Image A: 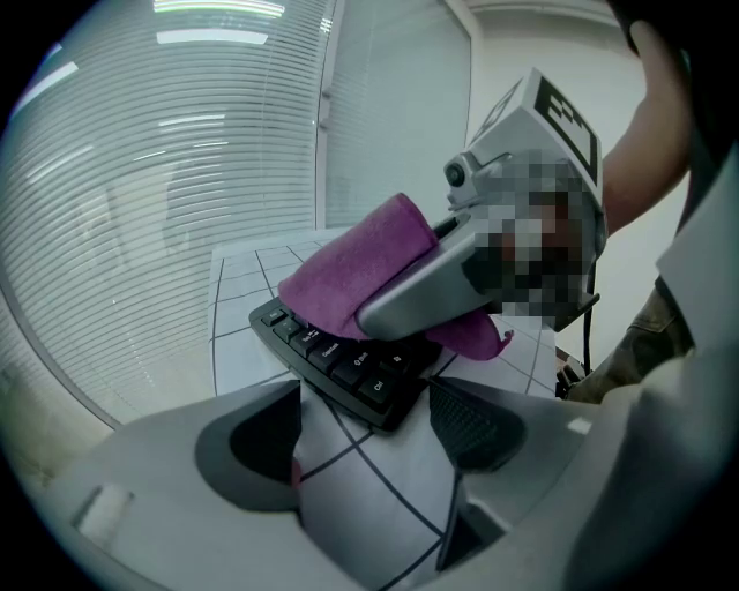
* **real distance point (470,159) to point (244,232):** 53 cm
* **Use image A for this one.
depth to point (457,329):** 12 cm
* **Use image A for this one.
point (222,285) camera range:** 21 cm
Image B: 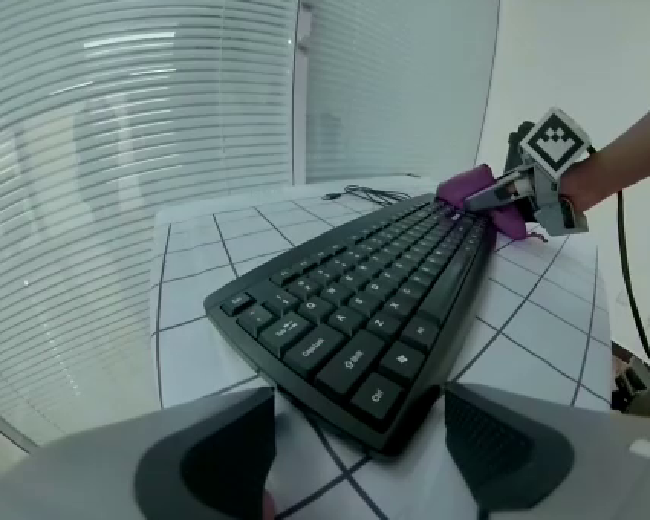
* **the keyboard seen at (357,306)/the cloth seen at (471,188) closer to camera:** the keyboard
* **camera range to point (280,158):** 54 cm
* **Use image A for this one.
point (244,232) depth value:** 41 cm
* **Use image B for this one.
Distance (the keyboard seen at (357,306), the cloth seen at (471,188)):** 30 cm
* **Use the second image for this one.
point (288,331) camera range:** 12 cm
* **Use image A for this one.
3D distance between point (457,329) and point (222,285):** 29 cm
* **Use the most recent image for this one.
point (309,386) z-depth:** 10 cm
